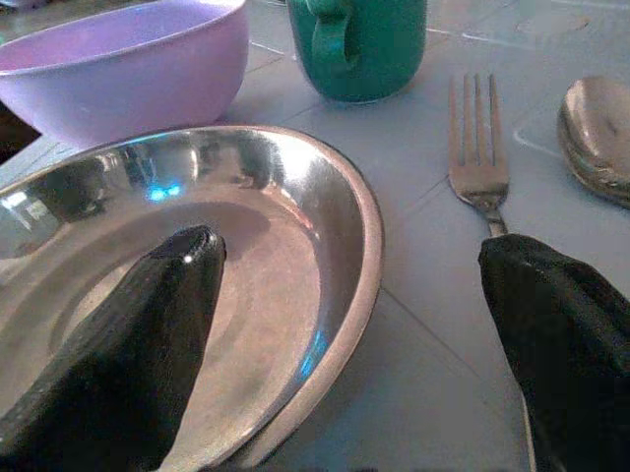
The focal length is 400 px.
The distance between the lens and the plate at (325,225) is 14.6 cm.
The distance from pixel (574,71) to the plate at (325,225) is 19.4 cm.
The camera is separated from pixel (38,180) by 16.5 cm.
